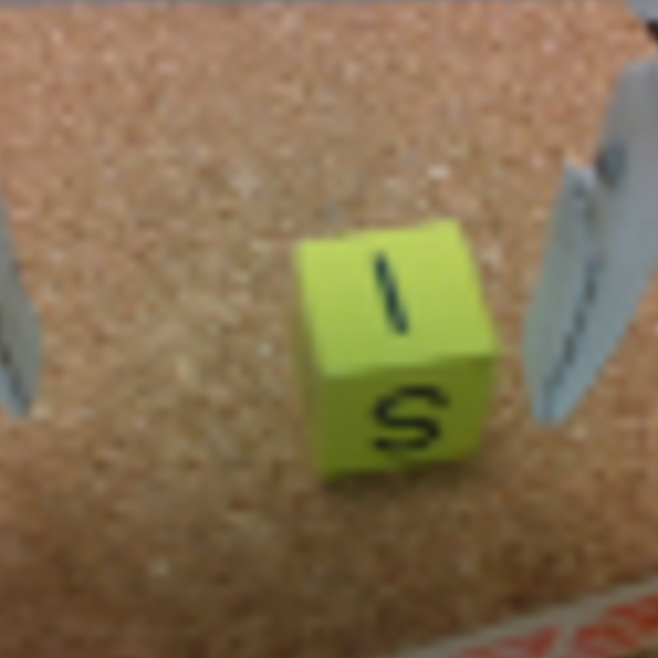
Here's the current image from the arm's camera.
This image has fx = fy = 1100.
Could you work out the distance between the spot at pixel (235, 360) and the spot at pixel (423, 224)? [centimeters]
about 6.1 centimeters
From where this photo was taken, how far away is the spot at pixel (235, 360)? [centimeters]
about 24.1 centimeters
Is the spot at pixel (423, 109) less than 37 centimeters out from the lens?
yep
